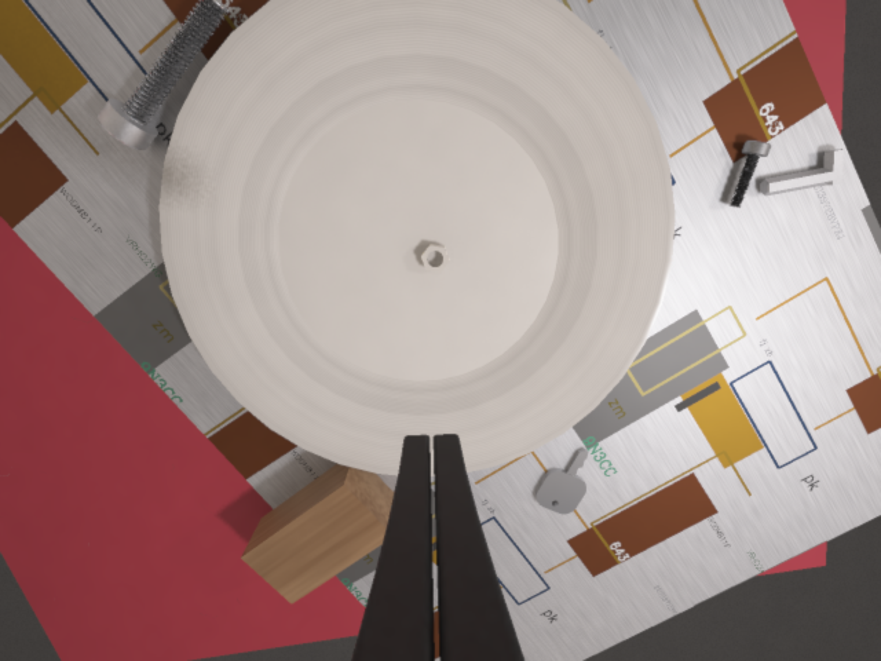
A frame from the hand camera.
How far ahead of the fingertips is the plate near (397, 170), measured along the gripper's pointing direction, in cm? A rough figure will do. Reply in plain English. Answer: In the gripper's forward direction, the gap from the tips to the plate near (397, 170) measures 17 cm.
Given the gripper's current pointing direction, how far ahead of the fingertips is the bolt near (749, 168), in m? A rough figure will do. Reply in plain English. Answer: Depth-wise, along the approach, the bolt near (749, 168) lies in front of the fingers by 0.16 m.
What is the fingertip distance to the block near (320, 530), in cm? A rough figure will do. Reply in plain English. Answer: The block near (320, 530) lies roughly 20 cm from the fingertips.
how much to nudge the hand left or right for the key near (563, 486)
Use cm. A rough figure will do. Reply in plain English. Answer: The sideways correction needed to align the end effector with the key near (563, 486) is 8 cm right.
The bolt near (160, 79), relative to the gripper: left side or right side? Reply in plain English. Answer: To grasp the bolt near (160, 79), the jaws have to slide left.
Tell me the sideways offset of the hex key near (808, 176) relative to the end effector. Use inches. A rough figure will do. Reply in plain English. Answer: The sideways correction needed to align the end effector with the hex key near (808, 176) is 7 in right.
